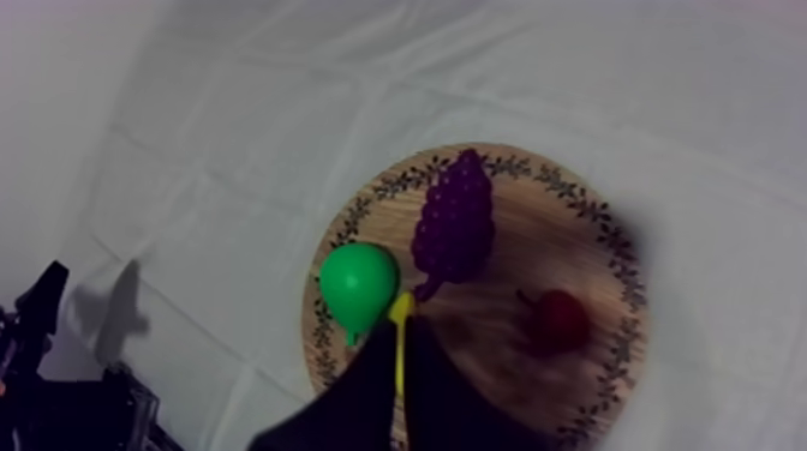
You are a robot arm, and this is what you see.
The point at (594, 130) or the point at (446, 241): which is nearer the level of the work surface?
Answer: The point at (594, 130)
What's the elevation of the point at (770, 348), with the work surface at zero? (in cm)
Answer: About 0.0 centimeters
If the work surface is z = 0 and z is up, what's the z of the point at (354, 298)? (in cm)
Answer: About 5.1 centimeters
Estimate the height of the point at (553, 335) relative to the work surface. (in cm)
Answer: About 4.2 centimeters
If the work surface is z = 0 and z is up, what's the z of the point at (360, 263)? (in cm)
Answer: About 5.2 centimeters
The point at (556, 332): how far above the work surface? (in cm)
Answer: About 4.3 centimeters
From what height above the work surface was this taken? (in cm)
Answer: About 39.9 centimeters
